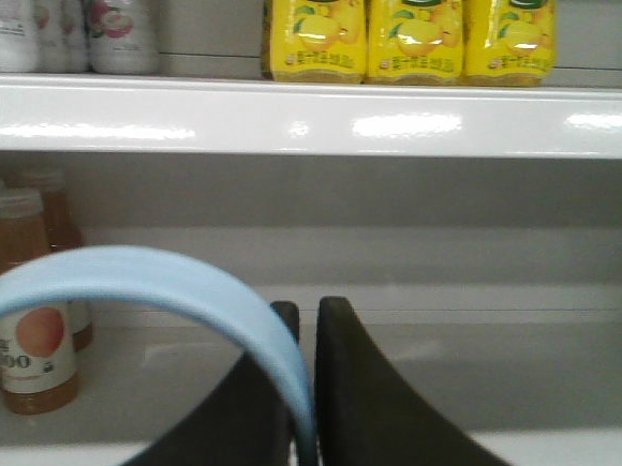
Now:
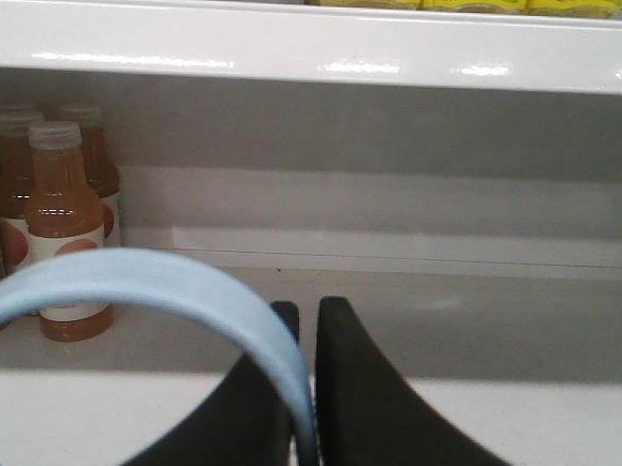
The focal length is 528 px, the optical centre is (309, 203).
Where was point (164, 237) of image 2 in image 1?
hidden
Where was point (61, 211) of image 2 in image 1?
hidden
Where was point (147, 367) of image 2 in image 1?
[115, 437]
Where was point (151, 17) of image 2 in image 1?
[112, 104]
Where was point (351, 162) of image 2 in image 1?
[314, 213]
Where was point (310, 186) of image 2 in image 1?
[275, 239]
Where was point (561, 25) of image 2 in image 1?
[488, 97]
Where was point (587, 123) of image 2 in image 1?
[533, 167]
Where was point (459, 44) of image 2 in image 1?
[399, 117]
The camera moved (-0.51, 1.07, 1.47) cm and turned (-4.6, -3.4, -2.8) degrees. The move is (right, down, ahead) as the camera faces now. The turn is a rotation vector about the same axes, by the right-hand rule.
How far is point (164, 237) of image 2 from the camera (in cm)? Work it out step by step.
Match in image 1: hidden, so can't triangulate
Depth ≈ 63.8 cm
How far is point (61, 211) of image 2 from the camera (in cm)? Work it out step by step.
Match in image 1: hidden, so can't triangulate
Depth ≈ 46.7 cm
